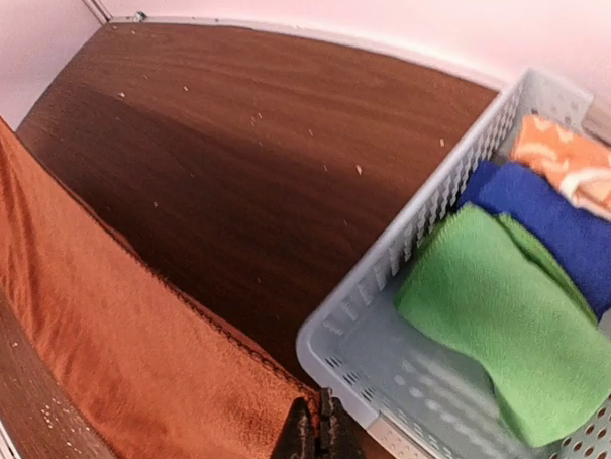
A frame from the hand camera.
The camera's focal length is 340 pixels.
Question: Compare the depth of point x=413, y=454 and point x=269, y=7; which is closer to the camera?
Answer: point x=413, y=454

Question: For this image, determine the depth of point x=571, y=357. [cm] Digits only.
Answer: 15.0

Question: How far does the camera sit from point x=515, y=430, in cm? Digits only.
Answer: 17.5

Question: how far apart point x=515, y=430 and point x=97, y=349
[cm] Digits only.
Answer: 35.4

